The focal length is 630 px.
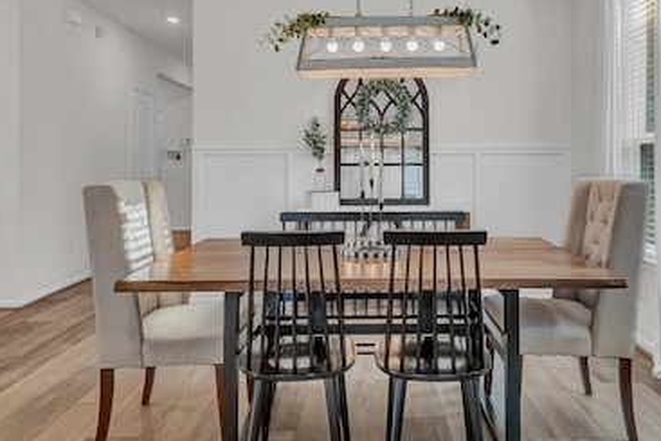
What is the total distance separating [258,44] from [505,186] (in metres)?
2.31

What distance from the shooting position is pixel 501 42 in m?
4.88

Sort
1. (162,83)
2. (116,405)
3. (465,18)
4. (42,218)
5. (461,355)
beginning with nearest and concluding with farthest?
(461,355) → (465,18) → (116,405) → (42,218) → (162,83)

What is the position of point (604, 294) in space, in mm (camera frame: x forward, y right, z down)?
(2421, 1093, 295)

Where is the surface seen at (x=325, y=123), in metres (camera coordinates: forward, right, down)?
(5.04, -0.03, -0.79)

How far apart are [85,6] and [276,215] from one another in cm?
290

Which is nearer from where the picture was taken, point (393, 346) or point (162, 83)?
point (393, 346)

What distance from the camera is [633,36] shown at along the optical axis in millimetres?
3820

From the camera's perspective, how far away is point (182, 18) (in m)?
6.57

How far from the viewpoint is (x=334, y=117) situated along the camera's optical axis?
501cm

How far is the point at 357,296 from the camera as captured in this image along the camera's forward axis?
2437 mm

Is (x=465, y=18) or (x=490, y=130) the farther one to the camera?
(x=490, y=130)

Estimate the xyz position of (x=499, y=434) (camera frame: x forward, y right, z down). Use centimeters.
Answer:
(255, 69, 87)

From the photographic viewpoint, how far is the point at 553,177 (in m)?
4.97

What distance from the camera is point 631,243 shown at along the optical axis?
8.03 ft

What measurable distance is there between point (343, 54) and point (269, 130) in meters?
2.23

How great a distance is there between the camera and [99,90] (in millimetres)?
6511

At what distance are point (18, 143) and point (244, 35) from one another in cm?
196

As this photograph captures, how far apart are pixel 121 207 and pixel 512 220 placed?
3396 millimetres

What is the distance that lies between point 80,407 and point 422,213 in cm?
270

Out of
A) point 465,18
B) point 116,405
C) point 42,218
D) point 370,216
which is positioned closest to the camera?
point 465,18

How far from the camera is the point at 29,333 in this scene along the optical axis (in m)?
4.53
